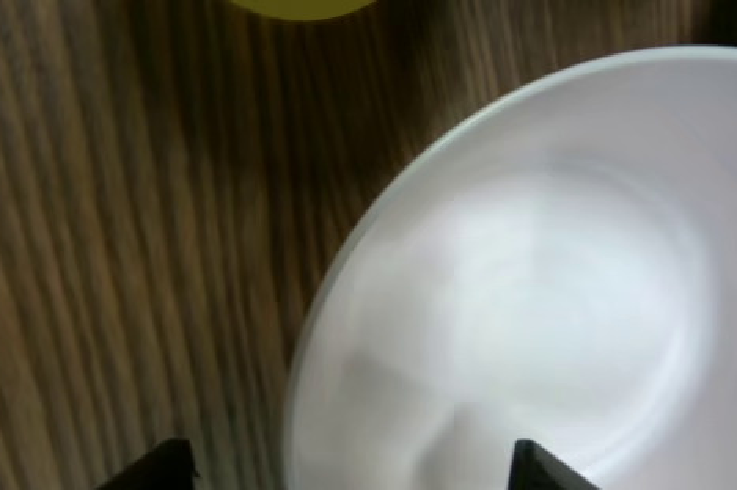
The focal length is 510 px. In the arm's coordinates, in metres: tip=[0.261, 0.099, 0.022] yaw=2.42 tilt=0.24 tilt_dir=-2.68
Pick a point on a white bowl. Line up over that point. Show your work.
White bowl: at (585, 299)
Going straight down, the gripper lands at: (340, 397)
Error right in the picture: about 0.062 m
Error up in the picture: about 0.022 m
Picture right, in the arm's axes = (cos(yaw), sin(yaw)) = (cos(2.42), sin(2.42)) = (-0.751, 0.661)
Picture up, in the arm's axes = (-sin(yaw), cos(yaw)) = (-0.661, -0.751)
Move = error right * picture right + error up * picture up = 0.062 * (-0.751, 0.661) + 0.022 * (-0.661, -0.751) = (-0.061, 0.024) m
New position = tip + move = (0.261, 0.099) + (-0.061, 0.024) = (0.200, 0.123) m
Length of the move = sqrt((-0.061)^2 + 0.024^2) = 0.066 m
Already lined up (within 0.02 m)? 0.066 >= 0.02, so no
